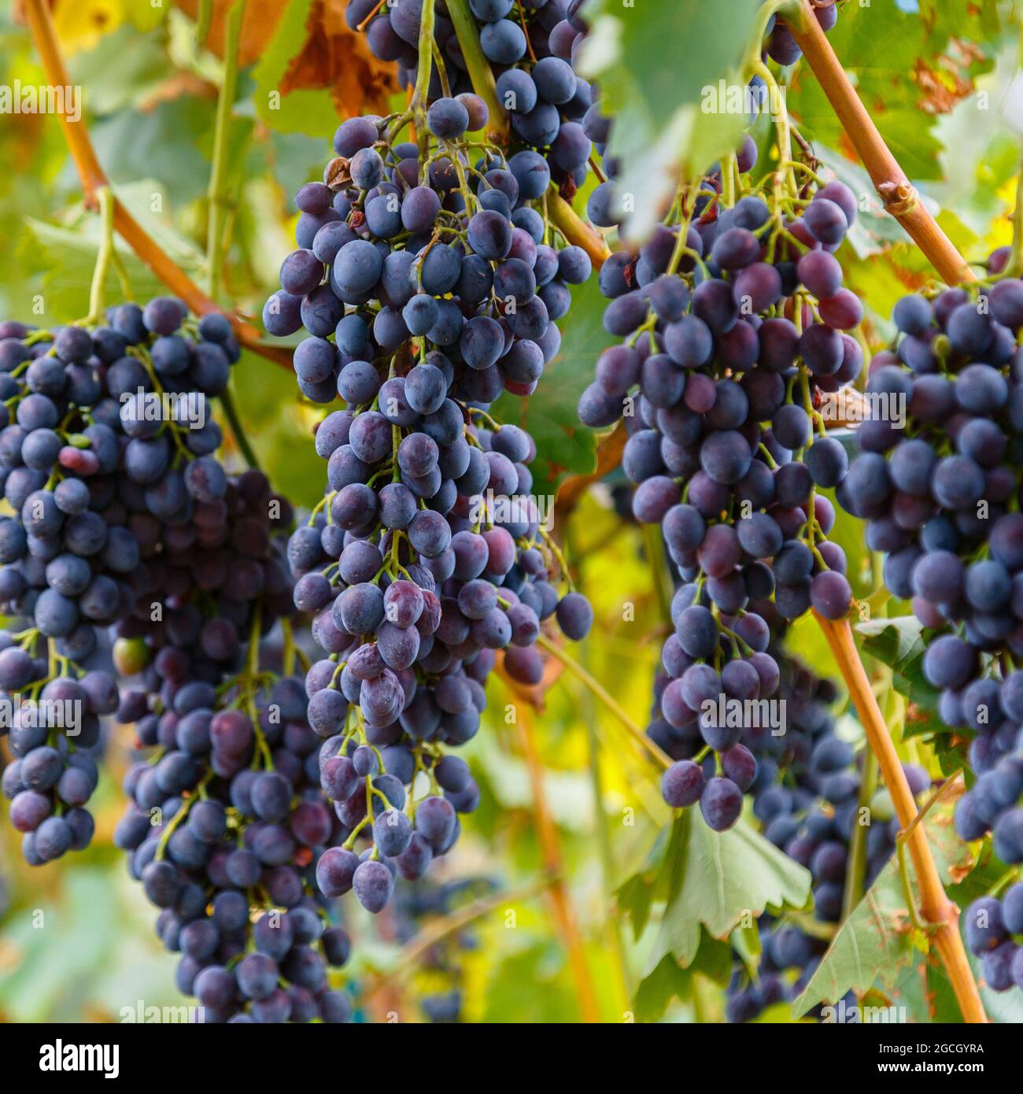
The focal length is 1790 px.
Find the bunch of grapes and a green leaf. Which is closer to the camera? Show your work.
Bunch of grapes: at (417, 470), depth ≈ 55.1 cm
Green leaf: at (882, 925), depth ≈ 66.3 cm
Depths: 55.1 < 66.3
Closer to the camera: bunch of grapes
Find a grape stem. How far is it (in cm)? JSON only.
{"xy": [906, 818], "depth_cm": 61.4}
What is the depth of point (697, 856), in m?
0.70
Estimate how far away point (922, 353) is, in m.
0.51
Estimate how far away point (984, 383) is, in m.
0.49
